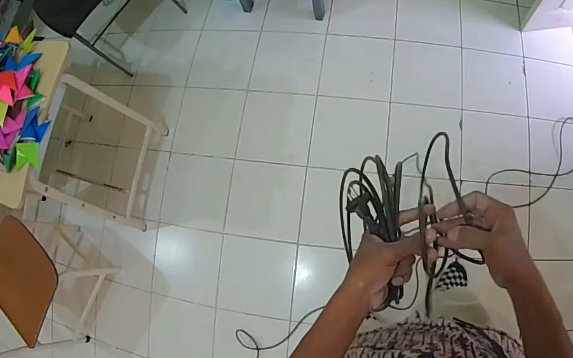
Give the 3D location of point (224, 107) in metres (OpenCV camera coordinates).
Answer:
(-0.272, -0.301, 1.653)

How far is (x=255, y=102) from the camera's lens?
163.5 centimetres

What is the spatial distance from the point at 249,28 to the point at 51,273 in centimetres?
132.0

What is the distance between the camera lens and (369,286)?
456 millimetres

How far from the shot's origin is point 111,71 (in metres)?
1.81

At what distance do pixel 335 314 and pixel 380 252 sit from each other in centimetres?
9.4

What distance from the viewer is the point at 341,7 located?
1.64 meters

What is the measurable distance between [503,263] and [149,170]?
1517 mm

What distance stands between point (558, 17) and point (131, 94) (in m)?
2.03

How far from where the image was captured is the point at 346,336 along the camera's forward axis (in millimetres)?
457

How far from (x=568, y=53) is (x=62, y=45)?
2011 mm

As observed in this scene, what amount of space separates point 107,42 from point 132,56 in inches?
8.86

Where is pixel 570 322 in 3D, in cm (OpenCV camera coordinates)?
(110.5, 61.3, 118.9)

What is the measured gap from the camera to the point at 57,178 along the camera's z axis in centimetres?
164.4

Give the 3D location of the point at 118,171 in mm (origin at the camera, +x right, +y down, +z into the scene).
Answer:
(-797, -26, 1721)

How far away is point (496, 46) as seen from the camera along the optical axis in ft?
4.79

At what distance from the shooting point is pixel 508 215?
41.5cm

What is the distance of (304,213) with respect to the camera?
1.50m
